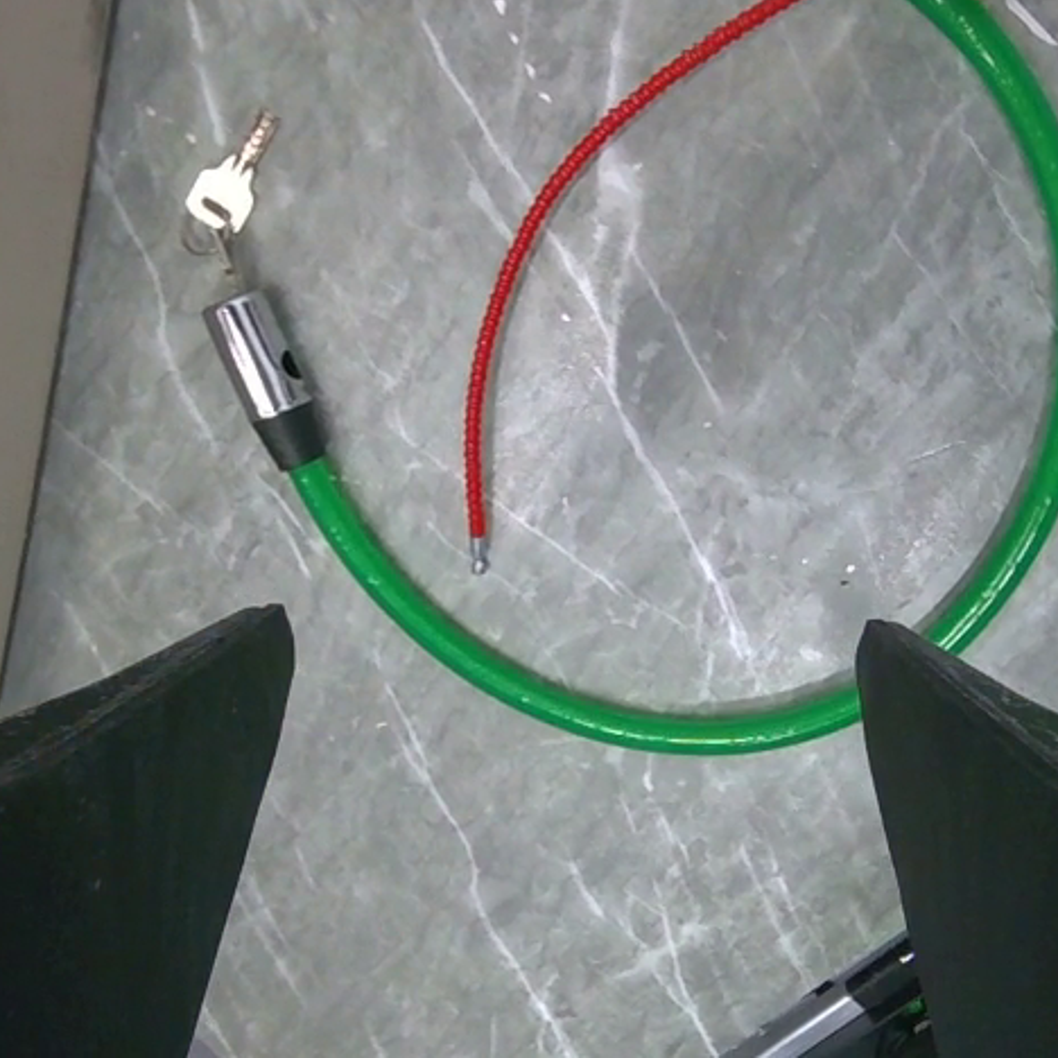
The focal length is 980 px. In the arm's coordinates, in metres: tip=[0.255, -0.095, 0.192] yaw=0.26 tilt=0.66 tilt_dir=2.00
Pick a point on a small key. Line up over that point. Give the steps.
Small key: at (229, 188)
Where the gripper would land: (672, 446)
Error right in the image ≈ -0.148 m
Error up in the image ≈ 0.082 m
Image right, in the arm's axes = (cos(yaw), sin(yaw)) = (cos(0.26), sin(0.26)) = (0.966, 0.257)
Image up, in the arm's axes = (-sin(yaw), cos(yaw)) = (-0.257, 0.966)
Move = error right × image right + error up × image up = -0.148 × (0.966, 0.257) + 0.082 × (-0.257, 0.966) = (-0.164, 0.041) m
New position = tip + move = (0.255, -0.095) + (-0.164, 0.041) = (0.091, -0.054) m
Length of the move = √((-0.164)² + 0.041²) = 0.169 m
Already lined up (within 0.02 m)? 0.169 ≥ 0.02, so no
